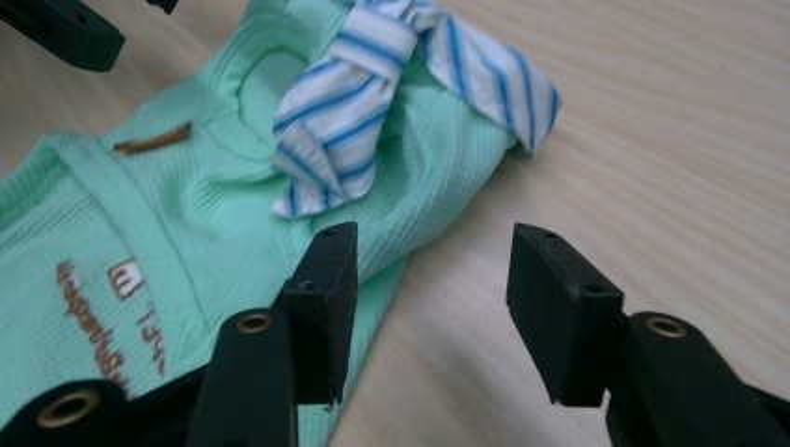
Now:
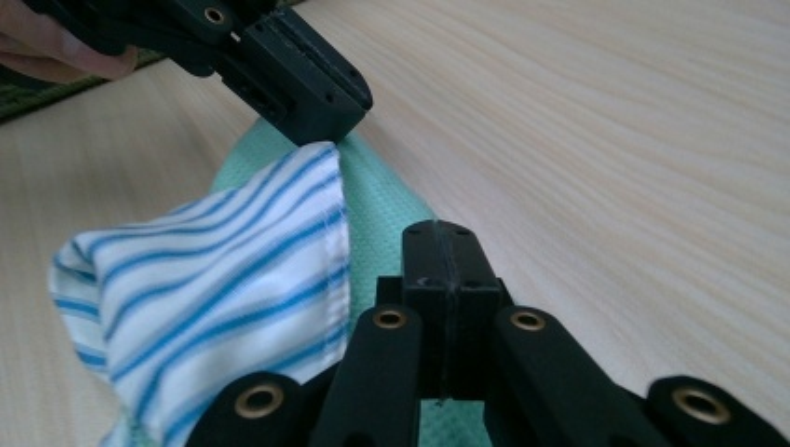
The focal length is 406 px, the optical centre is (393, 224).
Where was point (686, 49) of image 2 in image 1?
out of view
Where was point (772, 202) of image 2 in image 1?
[638, 78]
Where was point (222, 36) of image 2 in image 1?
moved
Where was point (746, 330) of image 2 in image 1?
[611, 170]
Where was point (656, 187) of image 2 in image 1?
[554, 73]
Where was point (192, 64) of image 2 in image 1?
moved
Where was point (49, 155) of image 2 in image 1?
out of view
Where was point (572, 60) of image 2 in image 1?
out of view
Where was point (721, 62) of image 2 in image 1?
out of view
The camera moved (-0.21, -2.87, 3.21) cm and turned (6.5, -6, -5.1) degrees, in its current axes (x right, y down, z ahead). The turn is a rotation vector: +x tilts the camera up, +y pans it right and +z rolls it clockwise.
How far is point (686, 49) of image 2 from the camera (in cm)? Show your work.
Same point in image 1: out of view, so can't triangulate
Depth by eye ≈ 21.4 cm
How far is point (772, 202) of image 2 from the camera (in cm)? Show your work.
Same point in image 1: (638, 78)
Lens distortion: small
Without the rotation = (638, 78) rotated by (-6.5, 6, 5.1) degrees = (702, 144)
Disparity in x = 702 - 772 = -70 px
Pixels from centre = 702 - 393 = 309 px
Depth = (focal length * move right - pixels from centre * move ahead) / disparity = (406 * (-0.21) - 309 * 3.21) / (-70) = (-85.26 - 991.89) / (-70) = -1077.15 / (-70) = 15.4 cm
